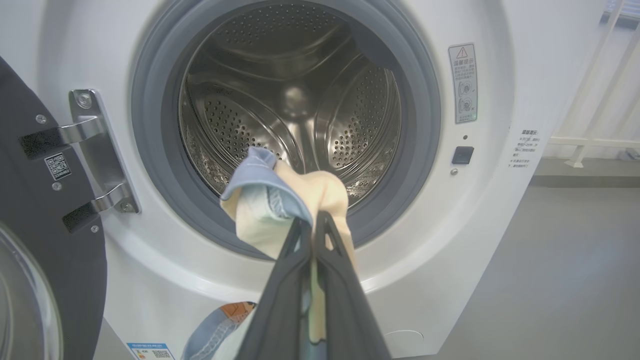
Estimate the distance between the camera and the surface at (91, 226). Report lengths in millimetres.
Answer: 242
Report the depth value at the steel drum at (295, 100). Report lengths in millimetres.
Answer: 553
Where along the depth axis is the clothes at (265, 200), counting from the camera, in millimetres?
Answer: 101
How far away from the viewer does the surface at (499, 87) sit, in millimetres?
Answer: 254
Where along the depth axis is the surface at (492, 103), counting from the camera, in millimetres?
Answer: 265
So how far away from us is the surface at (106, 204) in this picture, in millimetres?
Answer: 258
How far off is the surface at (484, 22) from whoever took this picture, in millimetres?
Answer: 224
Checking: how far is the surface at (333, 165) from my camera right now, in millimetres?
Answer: 642
